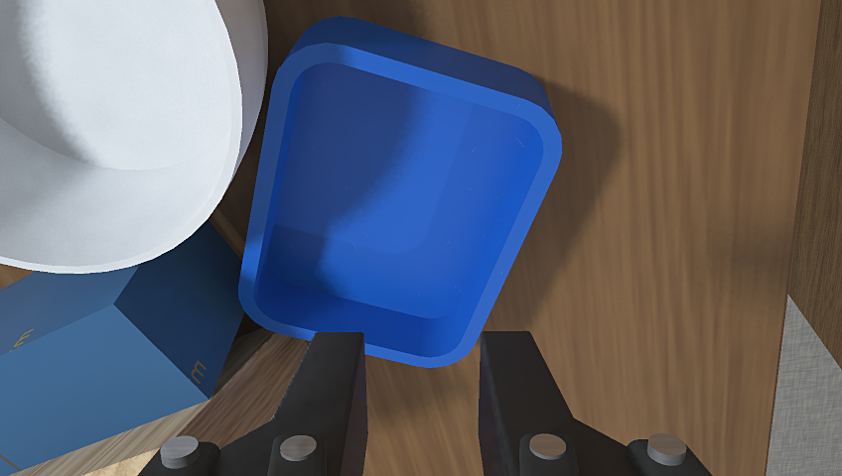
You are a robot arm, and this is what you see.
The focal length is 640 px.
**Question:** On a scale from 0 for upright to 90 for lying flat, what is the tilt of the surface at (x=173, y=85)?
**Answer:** 90 deg

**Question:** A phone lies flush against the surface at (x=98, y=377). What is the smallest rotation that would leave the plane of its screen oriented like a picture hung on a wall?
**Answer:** 90 deg

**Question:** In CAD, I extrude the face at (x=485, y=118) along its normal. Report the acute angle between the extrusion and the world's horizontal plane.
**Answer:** 90 deg

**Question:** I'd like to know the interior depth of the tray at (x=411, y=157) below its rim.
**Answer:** 2.4 centimeters

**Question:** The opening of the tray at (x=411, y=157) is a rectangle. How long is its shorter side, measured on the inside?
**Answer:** 8.3 centimeters

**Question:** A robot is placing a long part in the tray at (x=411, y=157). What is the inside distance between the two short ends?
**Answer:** 10.9 centimeters

